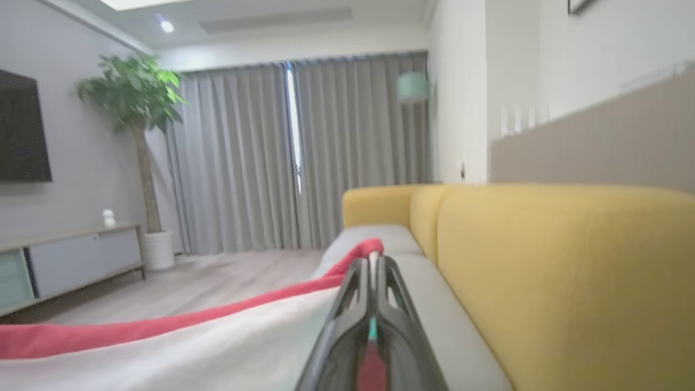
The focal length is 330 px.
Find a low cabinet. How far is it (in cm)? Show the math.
Pixel: (38, 268)
Opposite edges: (36, 240), (46, 298)
Apparent span = √((46 - 36)² + (298 - 240)²) = 59 px
Physical span ≈ 35.1 cm
Depth = focal length · physical span / apparent span = 330 · 35.1 / 59 = 196.3 cm
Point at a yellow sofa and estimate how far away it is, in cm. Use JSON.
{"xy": [581, 294], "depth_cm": 48.5}
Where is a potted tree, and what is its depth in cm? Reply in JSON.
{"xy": [134, 102], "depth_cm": 274.6}
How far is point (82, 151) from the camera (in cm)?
255.0
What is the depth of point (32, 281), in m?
1.830
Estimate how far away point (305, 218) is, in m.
3.688
